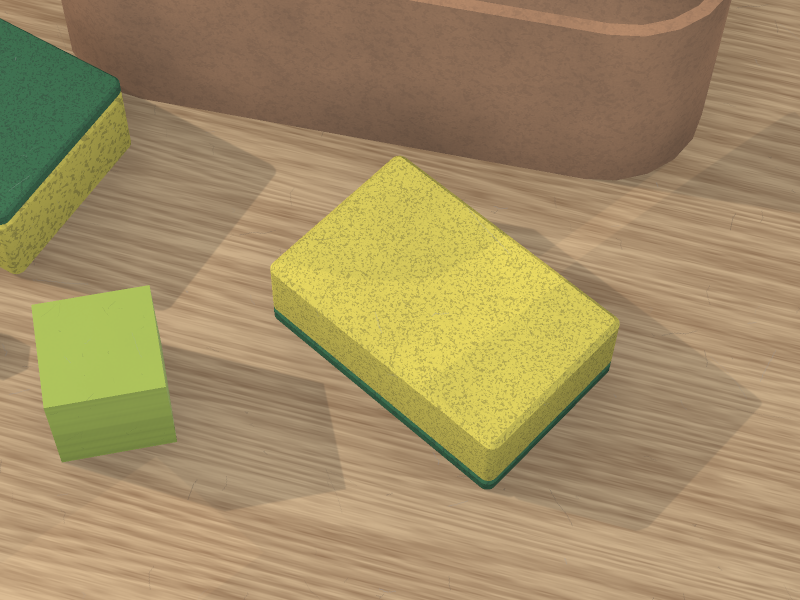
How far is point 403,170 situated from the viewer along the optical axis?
651 millimetres

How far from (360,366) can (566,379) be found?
0.073 meters

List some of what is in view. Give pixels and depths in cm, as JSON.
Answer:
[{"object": "sponge", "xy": [443, 320], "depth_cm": 61.8}]

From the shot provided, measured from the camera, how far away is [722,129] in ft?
2.312

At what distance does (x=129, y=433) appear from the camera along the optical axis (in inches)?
24.34

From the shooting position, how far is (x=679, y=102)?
66.2cm

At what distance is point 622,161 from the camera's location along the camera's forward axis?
68.1cm

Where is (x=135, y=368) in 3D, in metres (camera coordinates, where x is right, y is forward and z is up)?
(-0.088, 0.600, -0.023)

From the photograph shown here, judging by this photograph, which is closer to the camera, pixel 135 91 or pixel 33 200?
pixel 33 200

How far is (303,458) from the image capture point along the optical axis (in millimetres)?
628

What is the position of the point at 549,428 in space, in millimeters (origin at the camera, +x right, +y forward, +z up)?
(52, 631, -45)

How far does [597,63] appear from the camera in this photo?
632 mm

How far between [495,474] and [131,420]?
4.92 inches

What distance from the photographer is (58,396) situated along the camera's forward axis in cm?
59.4

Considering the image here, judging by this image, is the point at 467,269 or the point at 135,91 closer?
the point at 467,269

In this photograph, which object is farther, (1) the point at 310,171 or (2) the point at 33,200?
(1) the point at 310,171

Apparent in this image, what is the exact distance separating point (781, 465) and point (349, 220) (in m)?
0.174

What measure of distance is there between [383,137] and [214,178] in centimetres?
6.7
